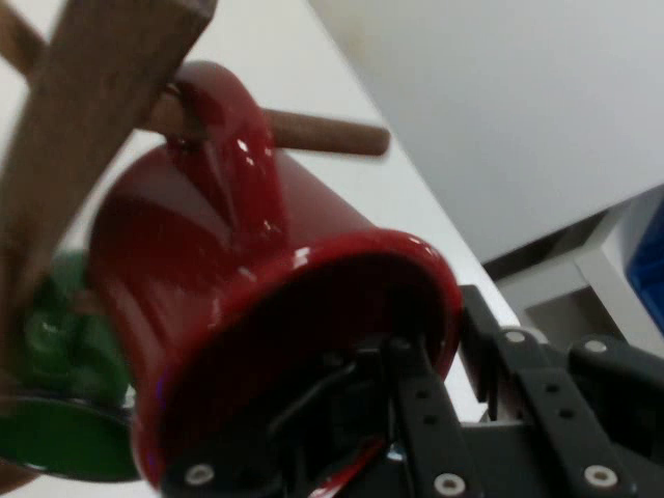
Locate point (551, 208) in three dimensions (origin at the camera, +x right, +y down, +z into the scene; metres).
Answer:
(0.345, -0.063, 0.994)

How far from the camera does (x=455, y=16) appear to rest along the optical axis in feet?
2.938

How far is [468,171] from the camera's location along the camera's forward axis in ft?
3.397

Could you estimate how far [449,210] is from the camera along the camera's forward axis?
1103mm

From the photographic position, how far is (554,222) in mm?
1011

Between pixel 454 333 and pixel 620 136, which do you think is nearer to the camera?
pixel 454 333

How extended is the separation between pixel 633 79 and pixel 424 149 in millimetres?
337

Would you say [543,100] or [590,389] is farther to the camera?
[543,100]

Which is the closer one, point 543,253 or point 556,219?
point 556,219

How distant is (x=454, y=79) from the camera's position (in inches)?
37.55

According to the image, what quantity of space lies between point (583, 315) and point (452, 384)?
84.4 cm

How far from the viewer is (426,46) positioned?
3.111 feet

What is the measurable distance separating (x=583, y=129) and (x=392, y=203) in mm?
450

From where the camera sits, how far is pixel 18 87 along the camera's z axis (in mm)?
405

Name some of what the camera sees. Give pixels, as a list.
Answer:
- red mug (239, 291)

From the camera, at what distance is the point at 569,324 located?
1.245m

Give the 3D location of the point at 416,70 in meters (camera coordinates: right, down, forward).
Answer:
(0.131, -0.278, 0.981)

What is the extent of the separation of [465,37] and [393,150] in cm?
38.5
